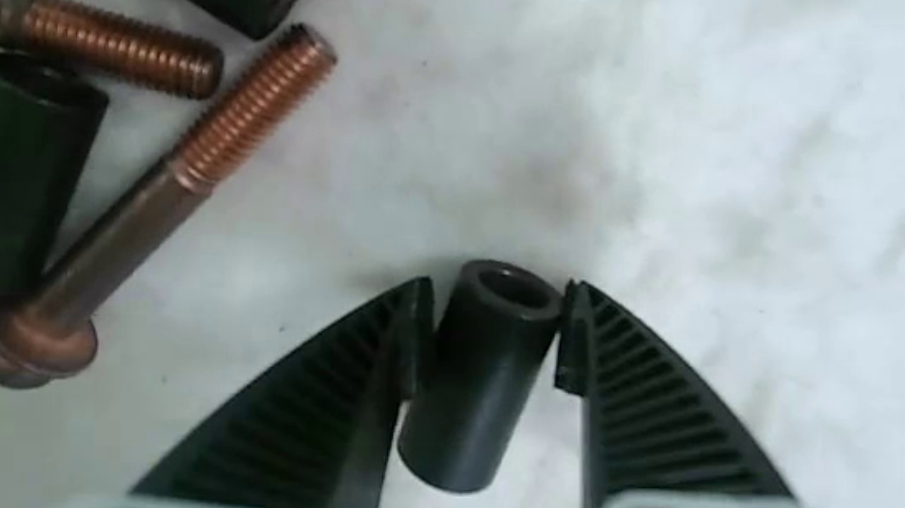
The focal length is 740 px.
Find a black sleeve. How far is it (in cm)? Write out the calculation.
Pixel: (478, 388)
Edge pixels: (434, 487), (521, 270)
Span in pixels = √((521 - 434)² + (487 - 270)²) = 234 px
Actual span ≈ 4.0 cm
Depth = focal length · actual span / span in pixels = 740 · 4.0 / 234 = 12.6 cm
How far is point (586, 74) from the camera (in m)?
0.13
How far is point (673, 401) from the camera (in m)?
0.10
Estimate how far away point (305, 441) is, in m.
0.09
